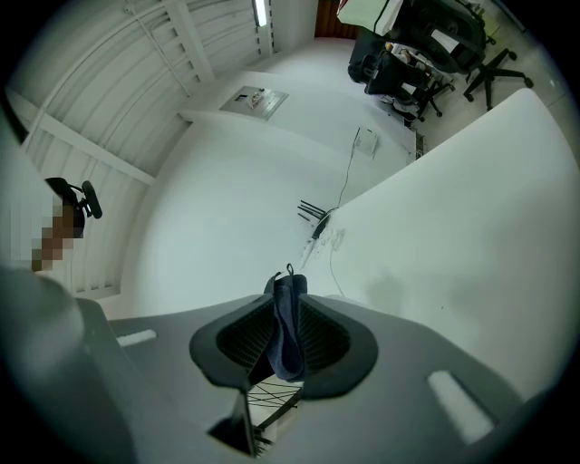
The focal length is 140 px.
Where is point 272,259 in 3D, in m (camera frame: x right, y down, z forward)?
(-0.125, 0.264, 1.106)

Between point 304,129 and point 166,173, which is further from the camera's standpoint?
point 166,173

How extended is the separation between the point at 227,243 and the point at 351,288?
3.477 feet

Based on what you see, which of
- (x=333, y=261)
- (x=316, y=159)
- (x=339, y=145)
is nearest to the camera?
(x=333, y=261)

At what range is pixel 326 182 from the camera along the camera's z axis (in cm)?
117.6

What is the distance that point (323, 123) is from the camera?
1.032 meters

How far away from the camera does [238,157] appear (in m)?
1.206

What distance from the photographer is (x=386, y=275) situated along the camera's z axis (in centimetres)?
21.0

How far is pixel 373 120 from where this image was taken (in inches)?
41.11

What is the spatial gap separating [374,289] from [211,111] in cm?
184.4

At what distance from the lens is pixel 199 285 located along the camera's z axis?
1.074 metres

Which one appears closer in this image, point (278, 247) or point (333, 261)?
point (333, 261)

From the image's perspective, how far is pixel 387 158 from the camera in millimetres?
993

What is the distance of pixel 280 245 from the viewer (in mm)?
1120

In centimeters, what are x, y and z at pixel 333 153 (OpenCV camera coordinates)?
(38.2, -60.9, 101.2)

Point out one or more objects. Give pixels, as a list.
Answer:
- hanging cloth (288, 316)

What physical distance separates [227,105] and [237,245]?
1.427m

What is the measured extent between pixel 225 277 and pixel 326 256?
917 millimetres
